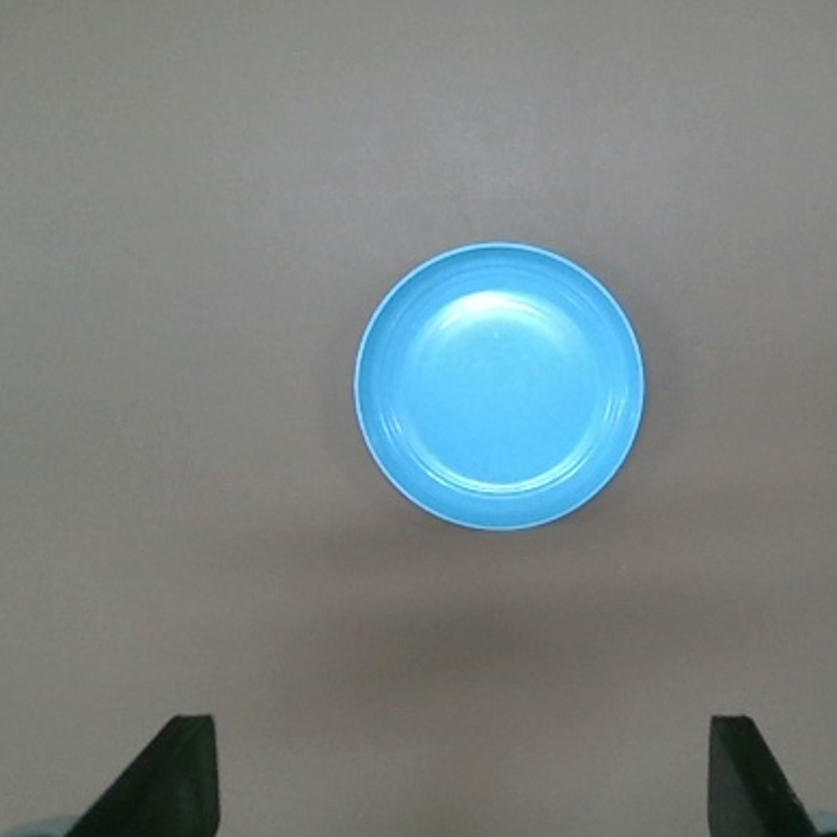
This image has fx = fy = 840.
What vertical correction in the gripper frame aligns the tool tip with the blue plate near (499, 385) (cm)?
up: 4.7 centimetres

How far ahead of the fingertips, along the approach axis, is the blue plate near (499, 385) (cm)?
roughly 43.3 centimetres

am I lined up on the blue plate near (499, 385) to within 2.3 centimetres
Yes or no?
no

